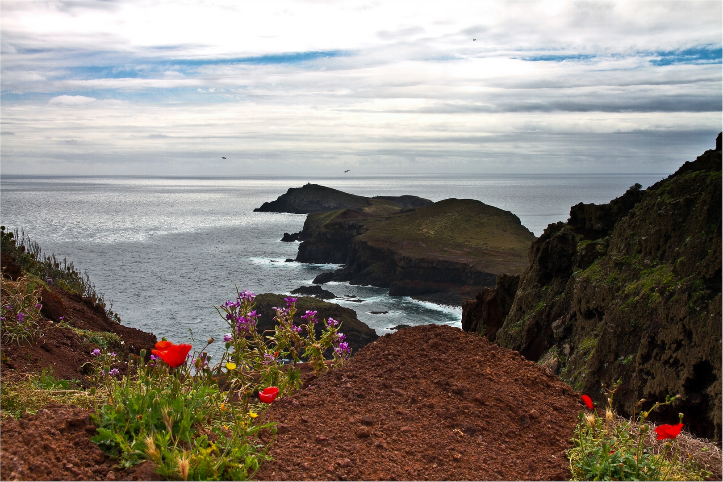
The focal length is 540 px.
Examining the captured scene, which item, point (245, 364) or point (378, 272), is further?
point (378, 272)

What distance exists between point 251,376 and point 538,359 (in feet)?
18.4

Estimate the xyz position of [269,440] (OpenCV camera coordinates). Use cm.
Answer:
(-63, 137, 370)

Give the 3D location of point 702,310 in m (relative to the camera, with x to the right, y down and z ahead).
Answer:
(3.59, 0.74, 5.66)

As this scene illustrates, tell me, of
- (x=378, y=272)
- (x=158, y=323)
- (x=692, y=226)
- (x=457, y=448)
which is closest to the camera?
(x=457, y=448)

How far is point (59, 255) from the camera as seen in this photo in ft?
227

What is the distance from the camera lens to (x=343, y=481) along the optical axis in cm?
336

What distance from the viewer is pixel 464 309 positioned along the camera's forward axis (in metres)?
11.9

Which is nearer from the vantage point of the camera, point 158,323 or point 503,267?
point 158,323

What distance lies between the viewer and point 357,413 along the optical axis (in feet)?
13.6

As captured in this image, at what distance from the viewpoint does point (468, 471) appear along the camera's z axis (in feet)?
11.7

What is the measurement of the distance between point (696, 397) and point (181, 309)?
41966 millimetres

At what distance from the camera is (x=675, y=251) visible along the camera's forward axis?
7.18 metres

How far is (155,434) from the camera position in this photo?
10.9 feet

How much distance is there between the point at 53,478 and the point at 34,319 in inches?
156

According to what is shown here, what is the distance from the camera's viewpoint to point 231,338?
4.93 m

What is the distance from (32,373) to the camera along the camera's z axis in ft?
16.6

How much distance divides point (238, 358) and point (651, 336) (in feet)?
15.4

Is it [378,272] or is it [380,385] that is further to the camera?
[378,272]

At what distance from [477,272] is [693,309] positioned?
172ft

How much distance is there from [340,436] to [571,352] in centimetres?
527

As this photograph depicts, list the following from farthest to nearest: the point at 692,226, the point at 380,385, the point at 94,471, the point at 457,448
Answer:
the point at 692,226 > the point at 380,385 > the point at 457,448 > the point at 94,471

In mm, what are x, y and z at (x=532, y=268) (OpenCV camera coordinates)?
(3193, 511, 10023)
